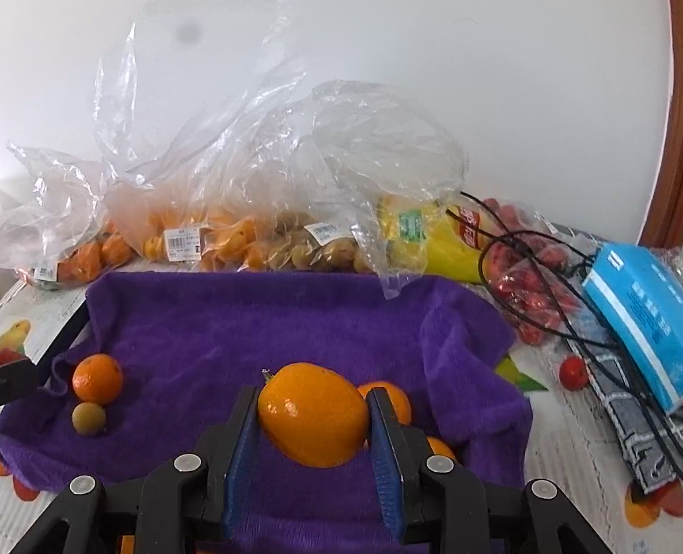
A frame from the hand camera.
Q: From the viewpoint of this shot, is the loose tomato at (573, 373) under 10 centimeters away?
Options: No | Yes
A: No
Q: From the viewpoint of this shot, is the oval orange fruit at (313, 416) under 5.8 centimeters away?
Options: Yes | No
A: No
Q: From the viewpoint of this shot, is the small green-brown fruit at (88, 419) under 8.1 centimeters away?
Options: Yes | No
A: No
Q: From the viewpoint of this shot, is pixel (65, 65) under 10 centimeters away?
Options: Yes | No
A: No
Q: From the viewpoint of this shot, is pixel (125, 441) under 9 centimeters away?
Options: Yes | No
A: No
